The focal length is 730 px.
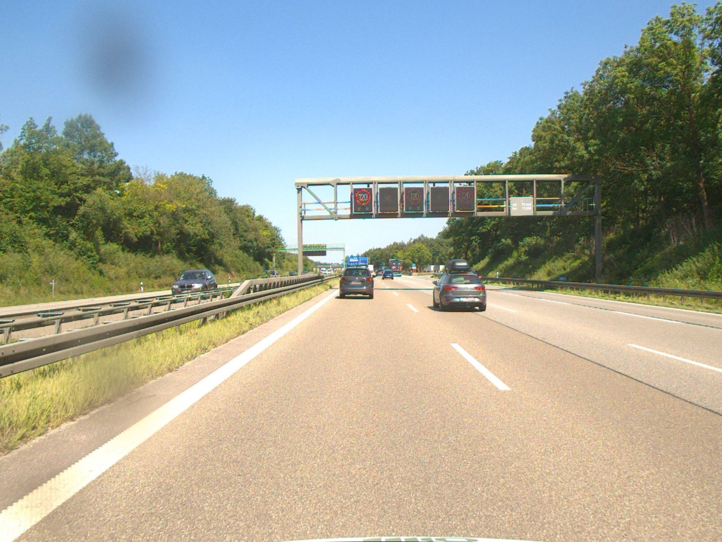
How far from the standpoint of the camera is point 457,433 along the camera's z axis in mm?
6849

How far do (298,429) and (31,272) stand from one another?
58.6 metres

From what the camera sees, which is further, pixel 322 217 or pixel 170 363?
pixel 322 217

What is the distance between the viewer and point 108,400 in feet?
26.9

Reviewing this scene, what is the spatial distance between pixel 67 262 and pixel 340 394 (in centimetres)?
6730

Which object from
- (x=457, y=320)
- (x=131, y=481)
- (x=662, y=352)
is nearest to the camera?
(x=131, y=481)

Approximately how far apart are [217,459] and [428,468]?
169 centimetres

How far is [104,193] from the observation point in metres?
77.2

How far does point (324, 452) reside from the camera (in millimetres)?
6099

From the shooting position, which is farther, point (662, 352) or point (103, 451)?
point (662, 352)

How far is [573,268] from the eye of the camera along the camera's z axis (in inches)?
2528

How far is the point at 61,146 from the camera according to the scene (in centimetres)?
7398

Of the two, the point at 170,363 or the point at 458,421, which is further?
the point at 170,363

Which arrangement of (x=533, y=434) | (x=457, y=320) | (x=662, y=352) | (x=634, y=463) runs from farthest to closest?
(x=457, y=320), (x=662, y=352), (x=533, y=434), (x=634, y=463)

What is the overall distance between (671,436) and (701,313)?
20.7 m

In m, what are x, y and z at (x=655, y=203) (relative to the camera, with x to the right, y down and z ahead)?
(22.90, -5.01, 55.98)

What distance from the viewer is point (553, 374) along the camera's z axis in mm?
10629

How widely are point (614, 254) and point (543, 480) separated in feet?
170

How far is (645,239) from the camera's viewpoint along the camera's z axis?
5502 cm

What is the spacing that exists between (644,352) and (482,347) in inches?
119

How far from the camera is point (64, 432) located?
269 inches

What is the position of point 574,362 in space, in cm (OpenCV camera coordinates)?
(351, 143, 1188)

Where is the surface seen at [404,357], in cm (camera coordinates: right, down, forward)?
(77, 144, 1272)
